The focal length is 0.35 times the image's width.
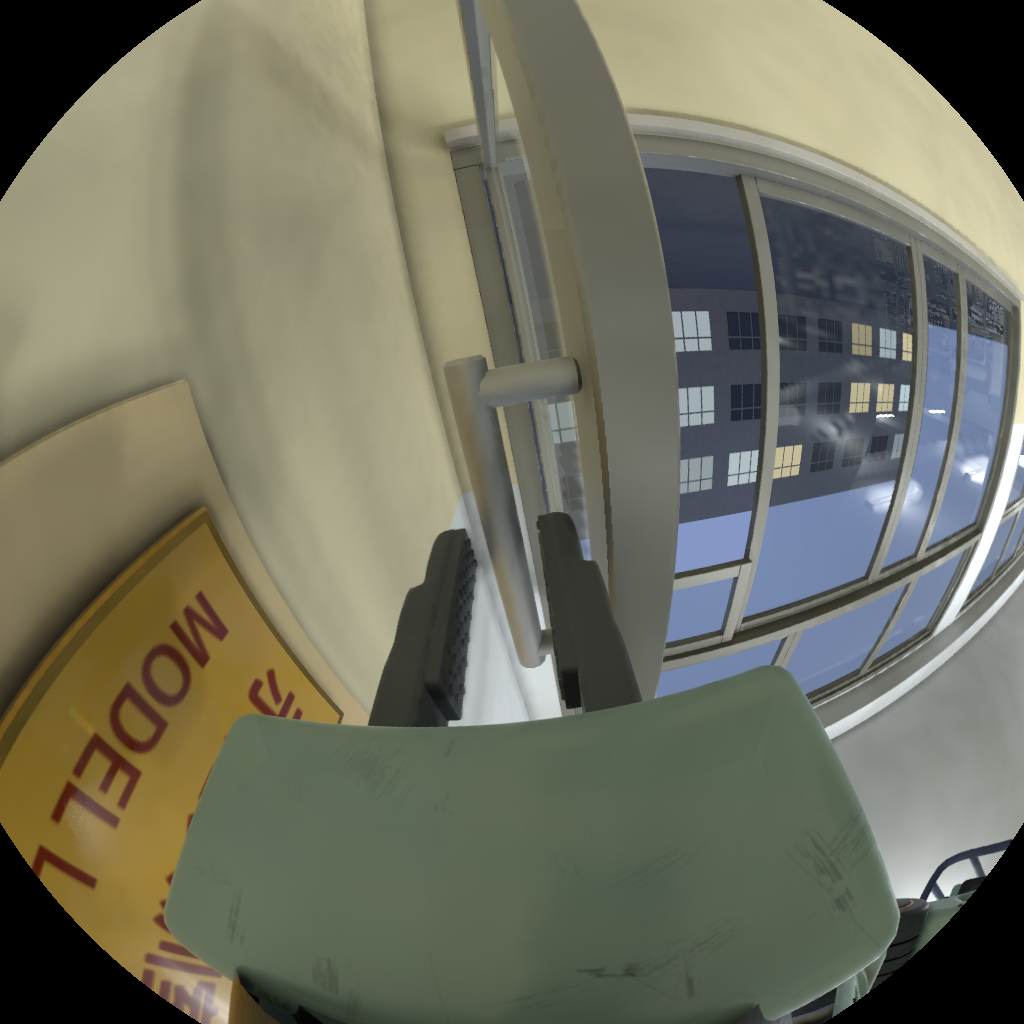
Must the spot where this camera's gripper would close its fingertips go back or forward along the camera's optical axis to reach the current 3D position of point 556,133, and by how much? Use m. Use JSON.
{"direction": "back", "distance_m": 0.087}

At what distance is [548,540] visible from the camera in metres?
0.100

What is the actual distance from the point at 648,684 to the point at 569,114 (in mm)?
188

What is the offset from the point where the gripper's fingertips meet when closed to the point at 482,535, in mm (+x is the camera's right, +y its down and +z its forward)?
(-52, 42, 529)

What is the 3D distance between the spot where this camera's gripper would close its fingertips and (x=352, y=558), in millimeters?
164

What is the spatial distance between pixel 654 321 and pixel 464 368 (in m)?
0.048

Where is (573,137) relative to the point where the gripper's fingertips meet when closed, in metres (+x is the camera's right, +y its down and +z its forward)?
(0.016, -0.084, -0.087)

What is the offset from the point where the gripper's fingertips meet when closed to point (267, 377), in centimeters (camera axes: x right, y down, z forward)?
(-14.1, -8.0, 3.3)

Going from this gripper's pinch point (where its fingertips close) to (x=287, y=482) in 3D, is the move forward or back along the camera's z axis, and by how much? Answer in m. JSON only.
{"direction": "forward", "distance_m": 0.049}

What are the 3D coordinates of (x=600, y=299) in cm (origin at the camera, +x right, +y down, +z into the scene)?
(1.9, -4.6, 6.8)

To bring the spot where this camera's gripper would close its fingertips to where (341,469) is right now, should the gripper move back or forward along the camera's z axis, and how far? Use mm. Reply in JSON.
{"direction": "forward", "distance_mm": 114}

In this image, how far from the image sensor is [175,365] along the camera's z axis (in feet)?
0.329

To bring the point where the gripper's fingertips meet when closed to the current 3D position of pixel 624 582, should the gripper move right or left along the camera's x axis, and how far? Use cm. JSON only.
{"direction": "right", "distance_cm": 3.6}

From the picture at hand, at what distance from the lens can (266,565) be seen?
0.515 feet

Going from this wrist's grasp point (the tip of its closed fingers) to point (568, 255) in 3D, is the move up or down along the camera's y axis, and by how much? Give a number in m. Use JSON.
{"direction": "up", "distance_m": 0.059}

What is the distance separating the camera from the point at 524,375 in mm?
89

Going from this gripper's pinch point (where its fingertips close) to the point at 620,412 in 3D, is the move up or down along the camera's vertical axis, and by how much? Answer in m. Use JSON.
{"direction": "up", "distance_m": 0.025}

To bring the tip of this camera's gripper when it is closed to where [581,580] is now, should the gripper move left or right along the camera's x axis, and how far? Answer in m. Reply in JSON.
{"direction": "right", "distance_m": 0.018}

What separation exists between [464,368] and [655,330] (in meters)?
0.048

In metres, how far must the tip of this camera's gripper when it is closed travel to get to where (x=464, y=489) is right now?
0.494
